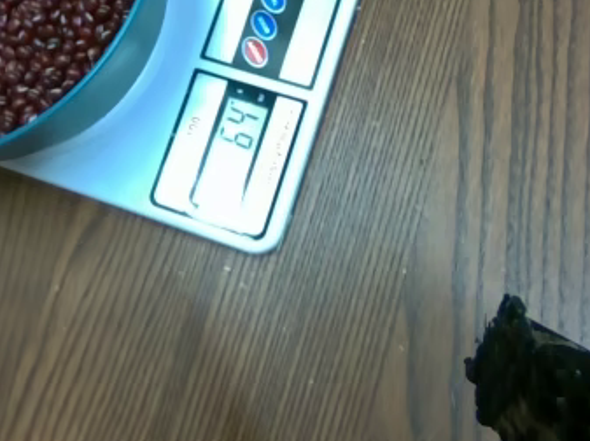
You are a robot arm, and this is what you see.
Hey, is the hand aimed at the scale at (191, 156) to within about 1in? (yes/no) no
How far in front of the tool tip does the scale at (191, 156) sit along the gripper's axis, ignoring sideways offset, in inches? Use a full sentence. Projected onto the approach axis, the distance from the fingertips to the scale at (191, 156) comes to 6in.
